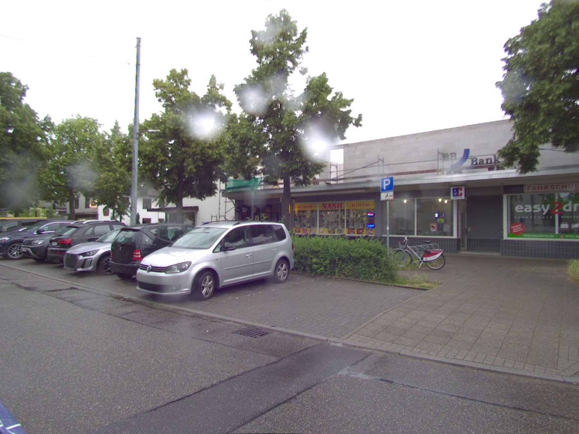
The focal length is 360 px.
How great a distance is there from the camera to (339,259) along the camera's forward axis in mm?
10630

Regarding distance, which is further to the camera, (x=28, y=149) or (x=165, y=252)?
(x=28, y=149)

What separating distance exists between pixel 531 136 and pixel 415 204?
9.31 meters

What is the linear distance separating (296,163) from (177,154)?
9.07 m

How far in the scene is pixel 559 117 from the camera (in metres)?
10.5

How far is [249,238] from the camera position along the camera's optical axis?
8.83 meters

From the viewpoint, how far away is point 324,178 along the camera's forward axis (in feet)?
76.3

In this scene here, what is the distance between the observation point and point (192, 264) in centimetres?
724

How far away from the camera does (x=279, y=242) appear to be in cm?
963

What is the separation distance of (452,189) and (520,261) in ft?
14.4

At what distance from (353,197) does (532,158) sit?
10.3m

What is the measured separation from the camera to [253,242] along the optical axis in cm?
878

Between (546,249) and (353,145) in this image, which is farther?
(353,145)

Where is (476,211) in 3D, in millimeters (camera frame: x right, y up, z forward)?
(9902, 274, 19750)

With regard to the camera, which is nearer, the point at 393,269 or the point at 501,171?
the point at 393,269

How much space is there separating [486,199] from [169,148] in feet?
57.1

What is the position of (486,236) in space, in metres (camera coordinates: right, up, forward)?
(10.23, -1.00, 19.43)

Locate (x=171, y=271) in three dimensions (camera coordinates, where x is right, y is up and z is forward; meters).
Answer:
(-2.39, -1.07, 7.18)

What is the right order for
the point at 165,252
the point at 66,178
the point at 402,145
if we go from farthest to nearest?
the point at 66,178 → the point at 402,145 → the point at 165,252

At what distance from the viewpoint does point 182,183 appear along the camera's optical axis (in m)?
23.5

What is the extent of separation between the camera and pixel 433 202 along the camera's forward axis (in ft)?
75.7

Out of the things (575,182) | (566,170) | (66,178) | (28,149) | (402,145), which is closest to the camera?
(566,170)

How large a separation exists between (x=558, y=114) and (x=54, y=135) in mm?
36276
